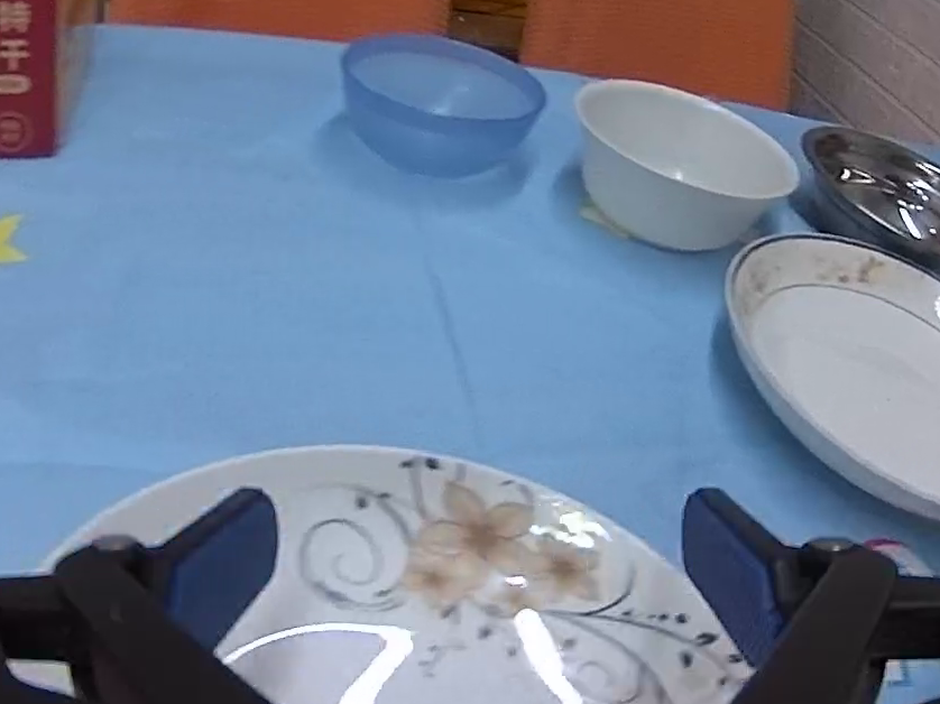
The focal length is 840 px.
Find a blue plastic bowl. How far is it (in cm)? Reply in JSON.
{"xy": [471, 129], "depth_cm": 36.0}
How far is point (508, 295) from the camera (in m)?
0.34
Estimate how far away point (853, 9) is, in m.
1.11
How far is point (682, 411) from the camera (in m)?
0.30
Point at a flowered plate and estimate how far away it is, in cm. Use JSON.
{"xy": [433, 594], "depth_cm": 20.2}
